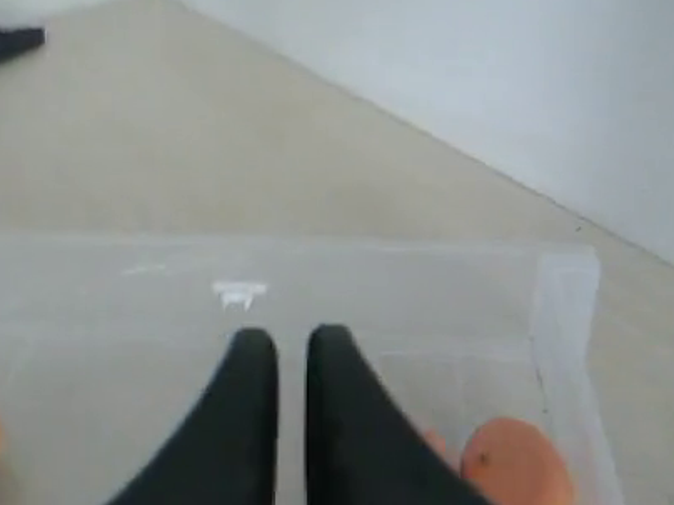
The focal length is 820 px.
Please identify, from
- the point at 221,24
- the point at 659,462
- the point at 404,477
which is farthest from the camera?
the point at 221,24

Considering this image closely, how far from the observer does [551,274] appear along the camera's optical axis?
0.407 meters

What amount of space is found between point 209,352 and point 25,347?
0.102m

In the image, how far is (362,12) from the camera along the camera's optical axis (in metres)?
0.654

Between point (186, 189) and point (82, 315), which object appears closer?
point (82, 315)

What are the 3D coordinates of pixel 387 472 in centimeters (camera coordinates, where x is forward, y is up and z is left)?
(8.3, -2.1, -0.5)

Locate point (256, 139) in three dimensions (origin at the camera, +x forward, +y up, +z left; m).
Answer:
(0.656, 0.091, 0.065)

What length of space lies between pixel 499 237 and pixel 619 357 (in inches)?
4.60

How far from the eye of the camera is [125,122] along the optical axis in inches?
27.02

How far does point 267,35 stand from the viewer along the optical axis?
796mm

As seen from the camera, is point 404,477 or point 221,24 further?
point 221,24

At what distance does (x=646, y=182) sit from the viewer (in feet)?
1.631

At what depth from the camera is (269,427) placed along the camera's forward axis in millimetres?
92

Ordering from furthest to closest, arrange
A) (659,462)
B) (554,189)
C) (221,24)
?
(221,24) > (554,189) > (659,462)

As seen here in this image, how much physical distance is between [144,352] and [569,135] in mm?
295

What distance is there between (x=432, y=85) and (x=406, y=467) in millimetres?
560

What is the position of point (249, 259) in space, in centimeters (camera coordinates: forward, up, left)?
(42.2, -0.3, 4.5)

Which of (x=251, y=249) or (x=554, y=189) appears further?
(x=554, y=189)

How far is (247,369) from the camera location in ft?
0.336

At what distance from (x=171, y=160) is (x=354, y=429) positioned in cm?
56.2

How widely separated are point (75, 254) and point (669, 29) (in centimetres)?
33.7

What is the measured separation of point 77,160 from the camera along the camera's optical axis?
2.074 ft

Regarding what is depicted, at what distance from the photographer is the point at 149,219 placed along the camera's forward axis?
0.560 metres
